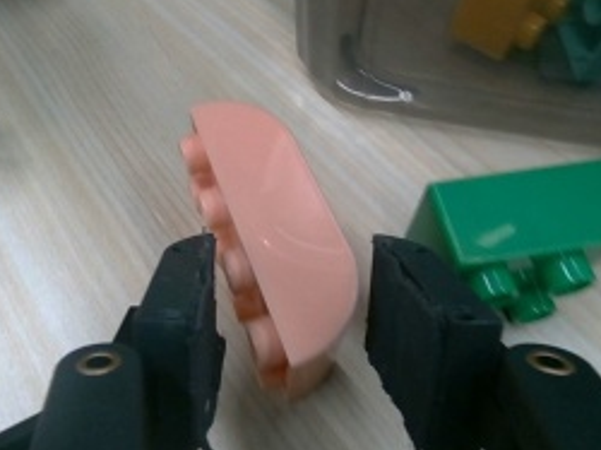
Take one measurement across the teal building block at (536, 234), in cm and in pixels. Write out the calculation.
Physical size ~ 3.2 cm
Edge pixels: (527, 171), (548, 314)
Apparent size = sqrt((548 - 527)**2 + (314 - 171)**2) = 145 px
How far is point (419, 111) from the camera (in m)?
0.147
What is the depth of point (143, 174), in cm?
15.1
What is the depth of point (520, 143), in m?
0.150
